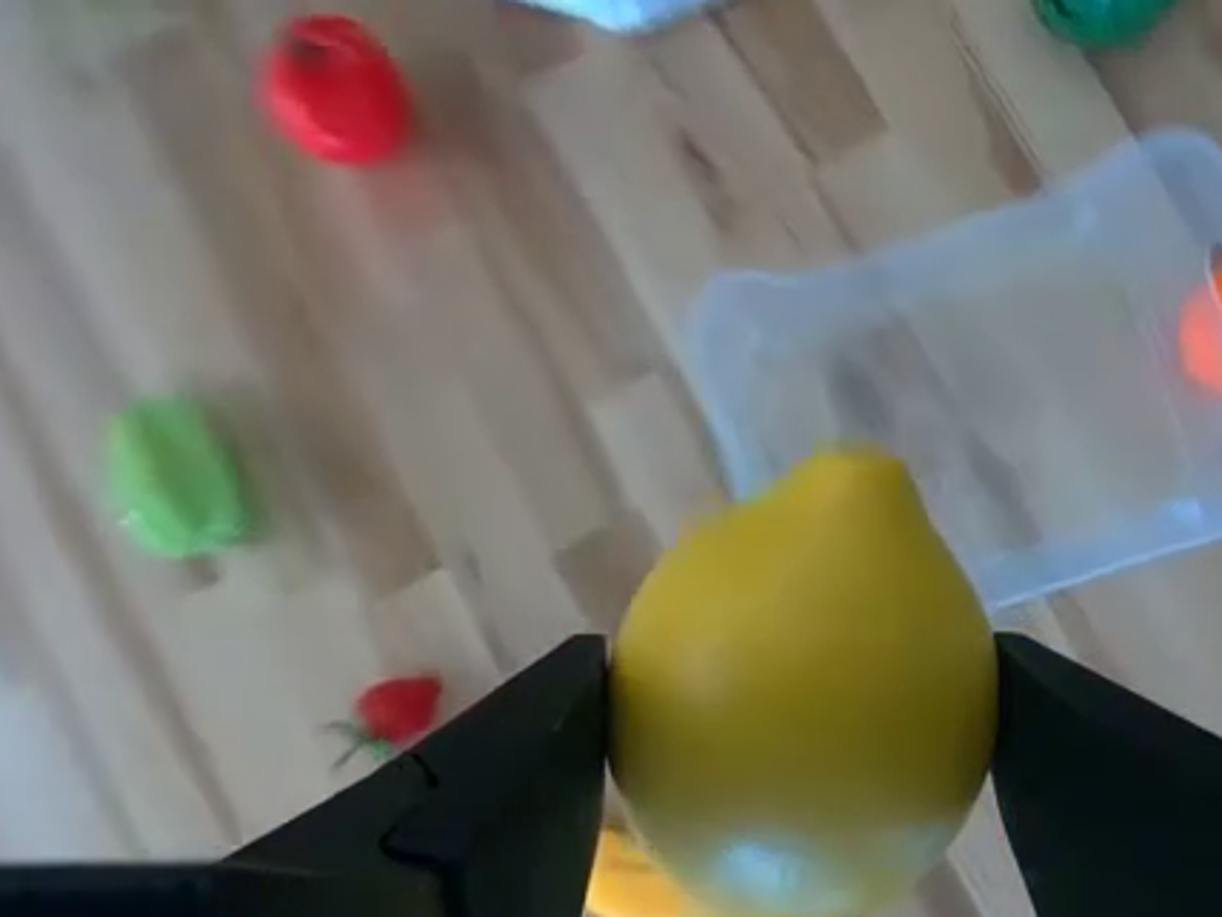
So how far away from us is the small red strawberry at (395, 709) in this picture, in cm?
39 centimeters.
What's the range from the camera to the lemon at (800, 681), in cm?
9 centimeters.
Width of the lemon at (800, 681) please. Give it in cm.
4 centimeters.
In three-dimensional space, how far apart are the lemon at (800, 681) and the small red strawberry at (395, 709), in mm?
346 millimeters.
